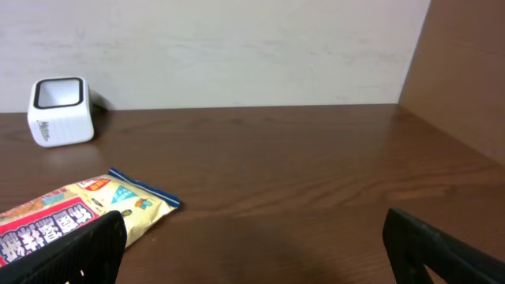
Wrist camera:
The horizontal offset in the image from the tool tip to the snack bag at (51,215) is 0.198 m to the left.
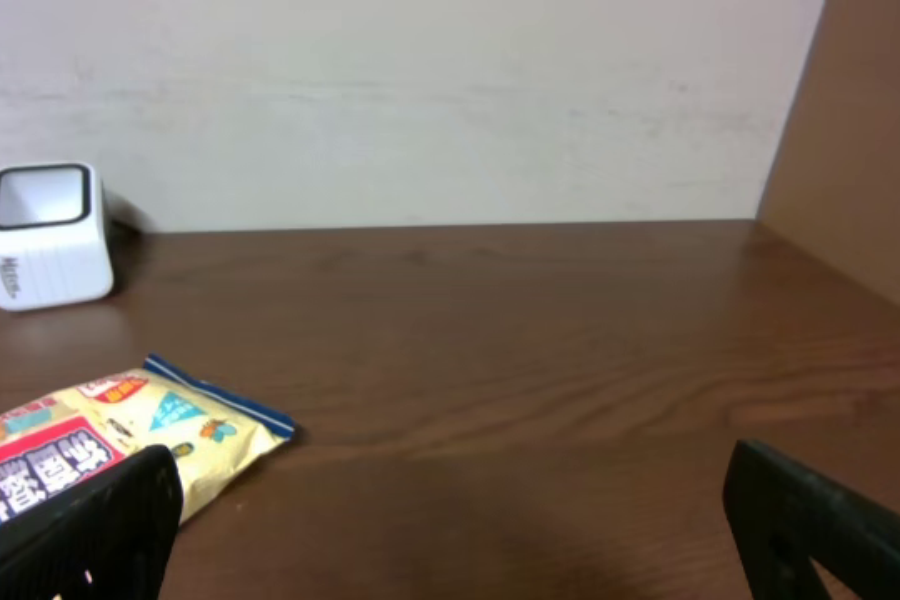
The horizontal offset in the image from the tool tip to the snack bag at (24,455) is 0.198 m to the left.
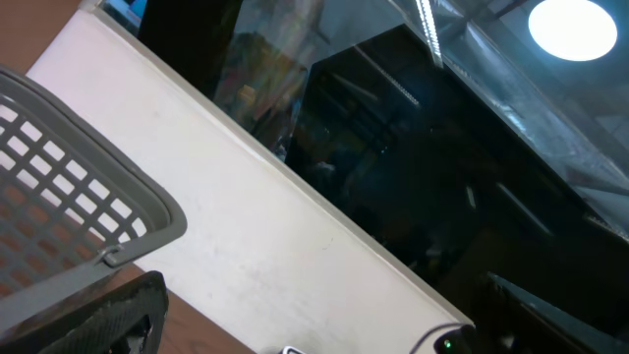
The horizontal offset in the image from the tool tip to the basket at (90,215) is 0.269 m to the left.
